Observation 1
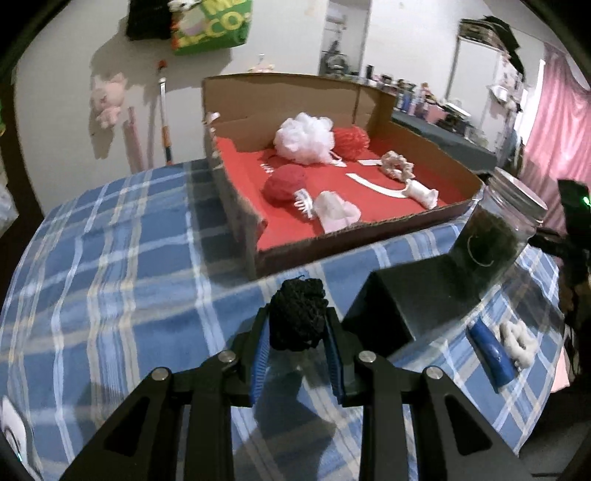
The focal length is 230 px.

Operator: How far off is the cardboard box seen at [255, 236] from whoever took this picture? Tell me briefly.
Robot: It's roughly 14.3 cm from the lens.
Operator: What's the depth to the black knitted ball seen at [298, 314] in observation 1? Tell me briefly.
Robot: Somewhere near 10.5 cm.
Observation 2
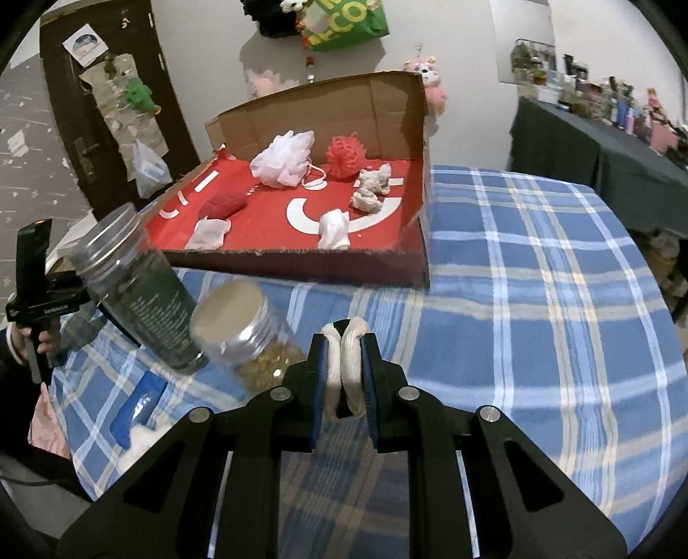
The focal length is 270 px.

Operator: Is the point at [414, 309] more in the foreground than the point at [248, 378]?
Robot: no
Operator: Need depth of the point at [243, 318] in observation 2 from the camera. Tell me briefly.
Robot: I'd estimate 10.4 cm.
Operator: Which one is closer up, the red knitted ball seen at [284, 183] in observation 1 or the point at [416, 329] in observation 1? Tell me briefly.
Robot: Looks like the point at [416, 329] in observation 1.
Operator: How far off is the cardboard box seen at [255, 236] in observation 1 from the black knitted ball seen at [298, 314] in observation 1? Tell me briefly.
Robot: Straight line: 6.1 cm.
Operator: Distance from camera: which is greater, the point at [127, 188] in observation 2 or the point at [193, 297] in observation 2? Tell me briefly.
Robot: The point at [127, 188] in observation 2, it's more distant.
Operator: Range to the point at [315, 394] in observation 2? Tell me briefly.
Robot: About 8.0 cm from the camera.
